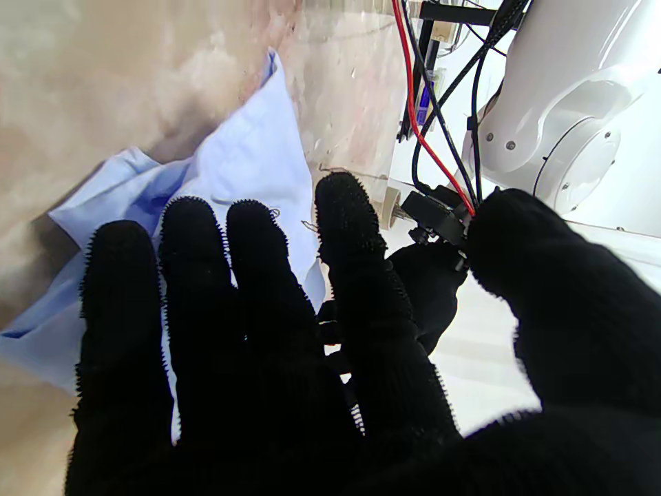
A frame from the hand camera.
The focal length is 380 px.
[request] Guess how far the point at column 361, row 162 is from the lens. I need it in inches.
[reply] 25.8 in.
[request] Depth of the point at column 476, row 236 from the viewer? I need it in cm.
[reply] 8.8 cm.
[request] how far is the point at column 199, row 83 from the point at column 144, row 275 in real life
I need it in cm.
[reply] 14.7 cm.
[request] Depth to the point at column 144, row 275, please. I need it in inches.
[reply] 3.9 in.
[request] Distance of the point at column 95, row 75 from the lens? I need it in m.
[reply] 0.144 m.
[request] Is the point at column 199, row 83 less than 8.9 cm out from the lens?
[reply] Nope.
